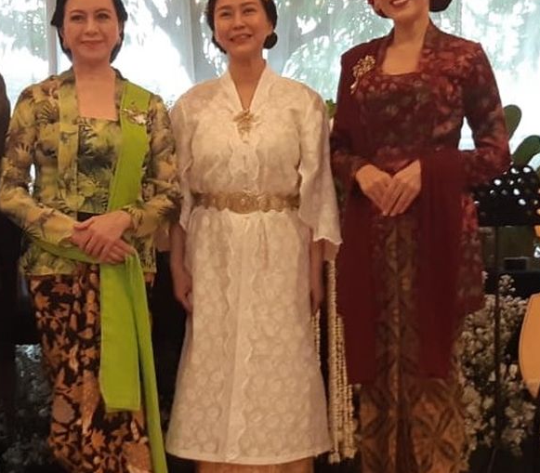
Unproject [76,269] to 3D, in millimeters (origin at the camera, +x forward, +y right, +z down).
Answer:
(2352, -463, 80)

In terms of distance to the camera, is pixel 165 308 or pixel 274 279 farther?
pixel 165 308

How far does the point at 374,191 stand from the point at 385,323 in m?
0.34

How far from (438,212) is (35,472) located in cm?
189

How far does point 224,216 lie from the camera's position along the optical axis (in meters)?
2.49

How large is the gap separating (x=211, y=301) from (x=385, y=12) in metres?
0.85

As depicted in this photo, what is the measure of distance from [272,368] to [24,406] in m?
1.26

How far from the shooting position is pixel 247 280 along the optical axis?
2469 millimetres

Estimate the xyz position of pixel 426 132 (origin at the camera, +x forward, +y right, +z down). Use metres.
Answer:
(2.41, 0.38, -0.25)

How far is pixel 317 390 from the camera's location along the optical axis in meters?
2.55

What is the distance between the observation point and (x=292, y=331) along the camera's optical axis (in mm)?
2497

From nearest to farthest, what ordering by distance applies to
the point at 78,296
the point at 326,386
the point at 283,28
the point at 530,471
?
the point at 78,296 < the point at 326,386 < the point at 530,471 < the point at 283,28

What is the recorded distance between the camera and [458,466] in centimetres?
248

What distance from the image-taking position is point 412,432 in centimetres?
248

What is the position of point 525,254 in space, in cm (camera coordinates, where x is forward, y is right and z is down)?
(394, 101, 7)

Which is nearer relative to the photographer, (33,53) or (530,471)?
(530,471)

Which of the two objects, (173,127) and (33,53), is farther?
(33,53)

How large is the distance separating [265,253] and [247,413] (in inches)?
15.8

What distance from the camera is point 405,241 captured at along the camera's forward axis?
243 centimetres

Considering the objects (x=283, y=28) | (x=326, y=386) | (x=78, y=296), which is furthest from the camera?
(x=283, y=28)

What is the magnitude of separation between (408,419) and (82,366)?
821 mm

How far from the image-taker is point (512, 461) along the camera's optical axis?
10.8ft

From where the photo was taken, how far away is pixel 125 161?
92.8 inches
